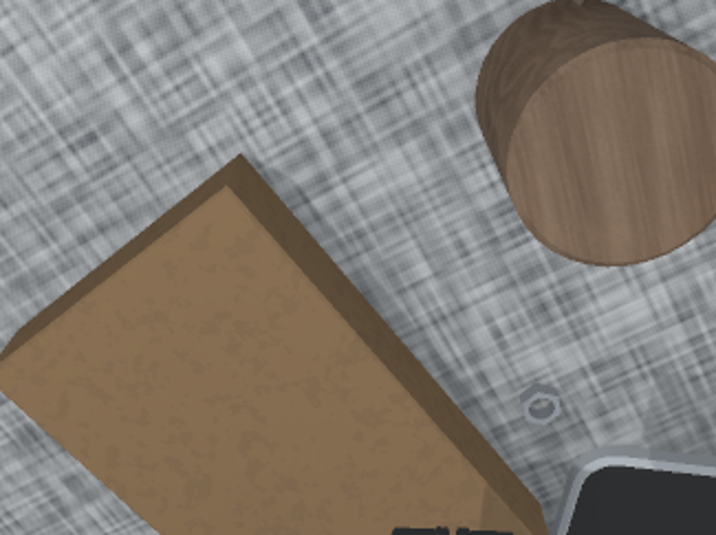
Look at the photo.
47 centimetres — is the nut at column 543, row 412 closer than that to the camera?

Yes

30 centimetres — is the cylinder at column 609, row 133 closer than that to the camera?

Yes

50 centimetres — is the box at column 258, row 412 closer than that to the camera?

Yes

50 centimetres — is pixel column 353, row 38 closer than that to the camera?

Yes

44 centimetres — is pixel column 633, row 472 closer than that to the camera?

Yes

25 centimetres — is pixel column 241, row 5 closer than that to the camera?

Yes

